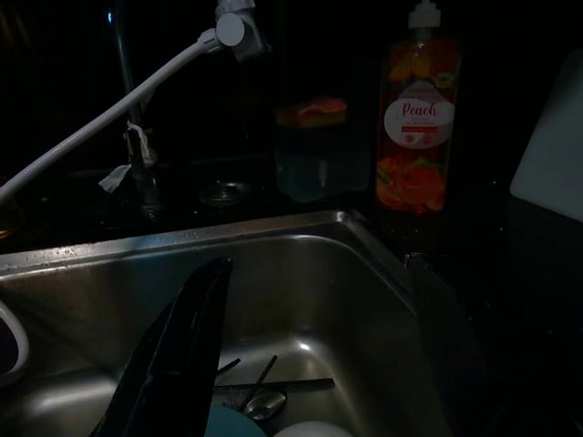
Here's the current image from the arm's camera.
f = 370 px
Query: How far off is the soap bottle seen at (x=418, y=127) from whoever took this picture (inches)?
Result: about 16.9 in
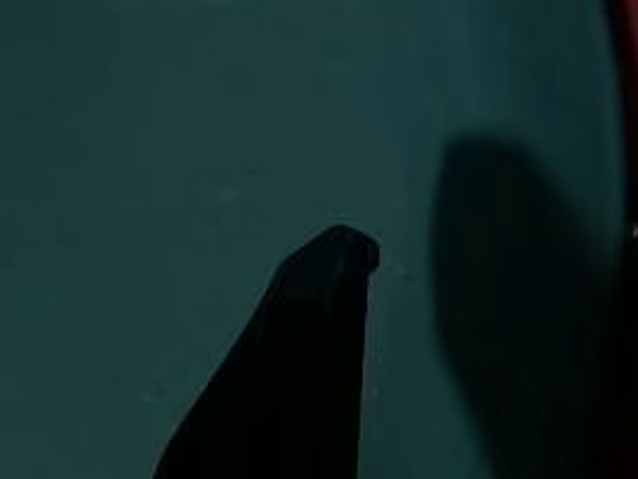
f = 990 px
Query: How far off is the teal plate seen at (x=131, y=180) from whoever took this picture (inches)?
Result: about 6.7 in
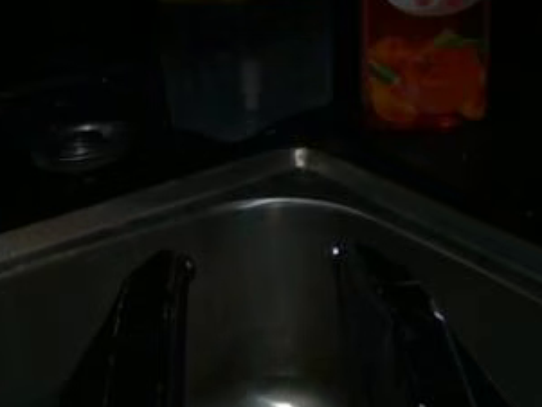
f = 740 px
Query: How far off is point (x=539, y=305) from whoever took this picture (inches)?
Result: about 15.9 in
